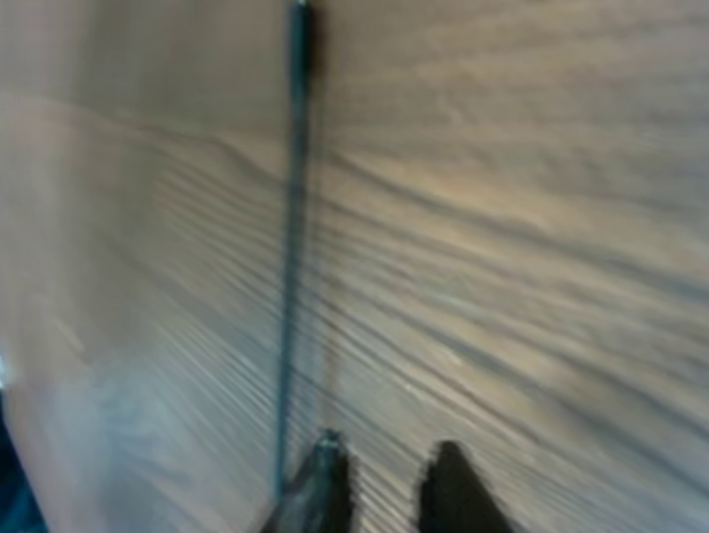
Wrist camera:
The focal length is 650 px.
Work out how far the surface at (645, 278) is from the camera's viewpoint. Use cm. 10.9 cm
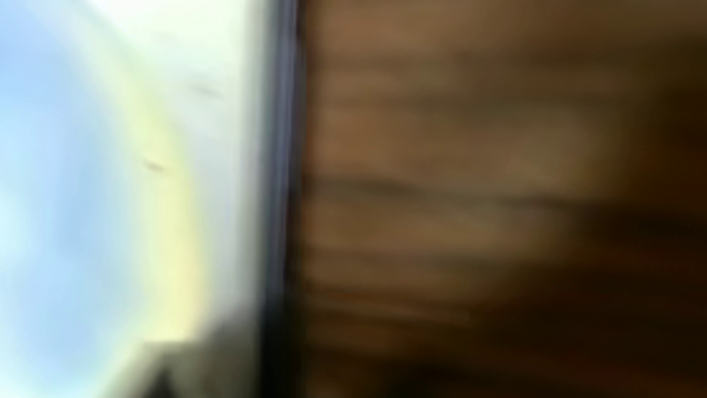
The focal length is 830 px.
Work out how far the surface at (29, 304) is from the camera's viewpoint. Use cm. 11.8 cm
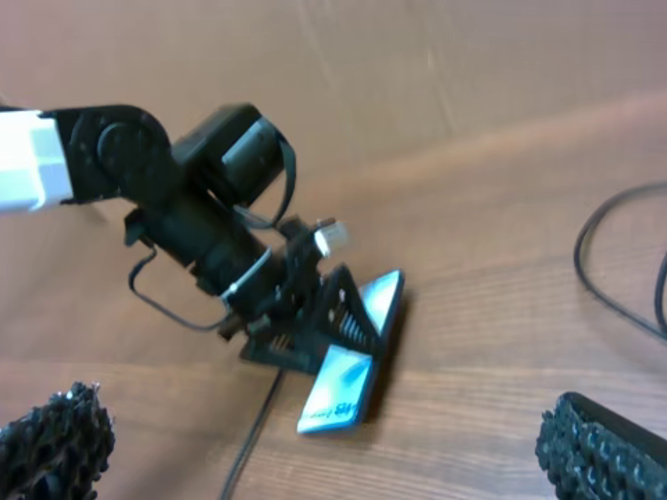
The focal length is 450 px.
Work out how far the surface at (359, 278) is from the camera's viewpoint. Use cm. 49.5 cm
